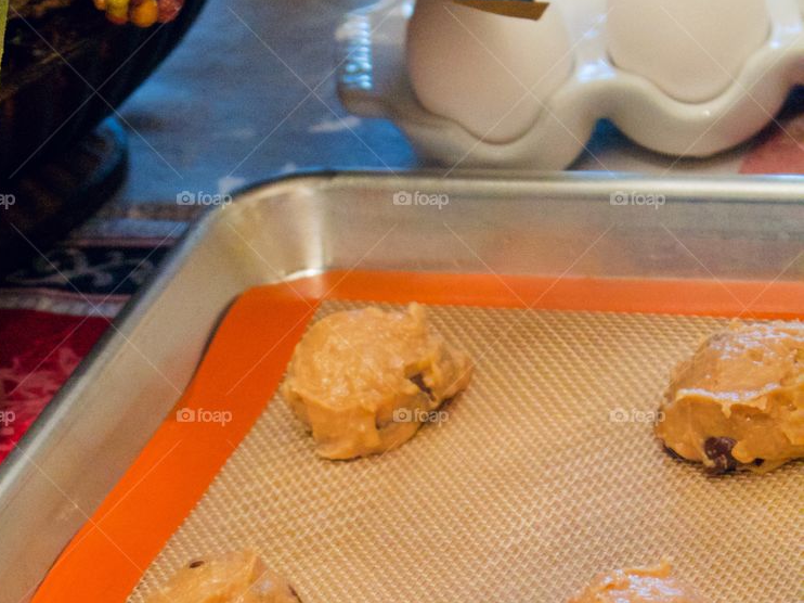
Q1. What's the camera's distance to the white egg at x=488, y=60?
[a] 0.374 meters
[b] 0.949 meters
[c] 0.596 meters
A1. c

